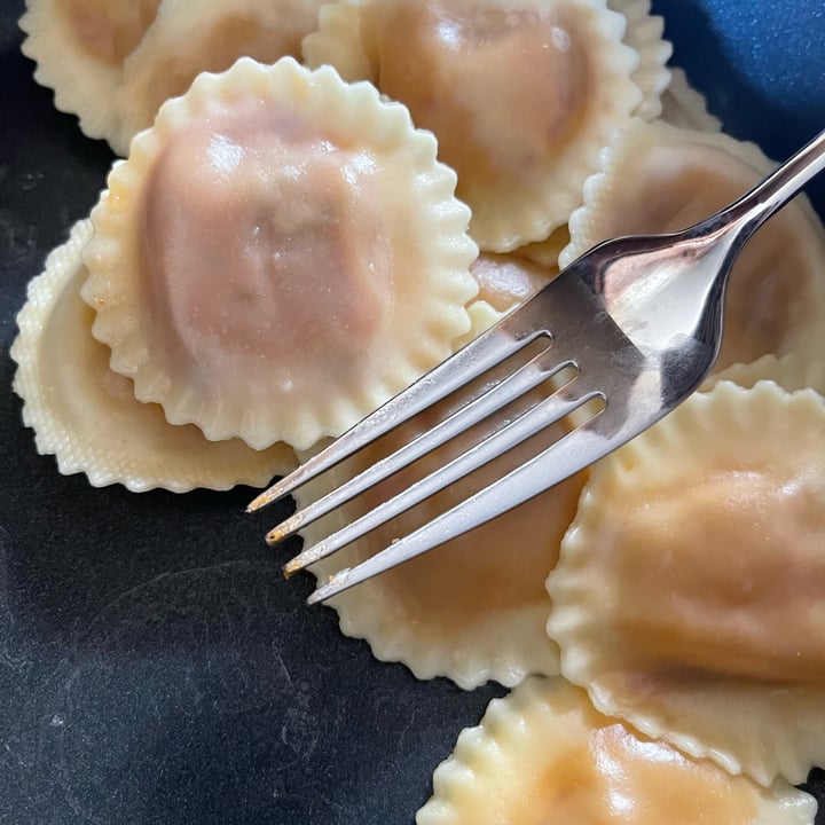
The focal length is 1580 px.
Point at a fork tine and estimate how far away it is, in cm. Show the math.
Position in the image: (452, 471)
Edge pixels: (284, 572), (594, 391)
Apparent span = sqrt((594 - 284)**2 + (572 - 391)**2) = 359 px
Actual span ~ 5.1 cm
Depth = focal length * actual span / apparent span = 1580 * 5.1 / 359 = 22.4 cm
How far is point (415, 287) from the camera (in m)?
0.242
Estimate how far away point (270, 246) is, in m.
0.234
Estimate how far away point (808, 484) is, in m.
0.234
